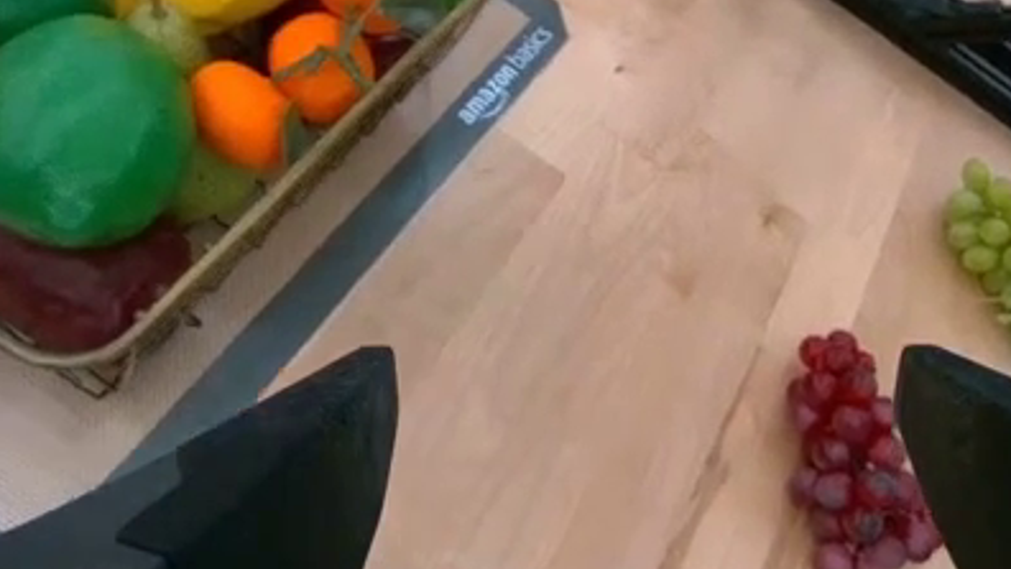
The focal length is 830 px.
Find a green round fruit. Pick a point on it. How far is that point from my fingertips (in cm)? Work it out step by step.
Where the fingertips would meet: at (648, 386), depth ≈ 11.0 cm
Green round fruit: at (72, 128), depth ≈ 25.1 cm
Forward = object depth - fingertip depth = 25.1 - 11.0 = 14.1 cm
Right of the fingertips ≈ -16.2 cm
Down from the fingertips ≈ -5.4 cm
Straight-line distance = √(forward² + right² + down²) = √(14.1² + (-16.2)² + (-5.4)²) = 22.1 cm
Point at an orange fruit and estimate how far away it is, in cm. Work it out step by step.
Pixel: (243, 108)
Edge pixels: (210, 146), (272, 85)
Apparent span = √((272 - 210)² + (146 - 85)²) = 87 px
Real span ≈ 3.2 cm
Distance = focal length × real span / apparent span = 830 × 3.2 / 87 = 30.5 cm
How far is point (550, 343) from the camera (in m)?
0.413
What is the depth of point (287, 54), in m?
0.324
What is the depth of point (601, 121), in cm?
49.2
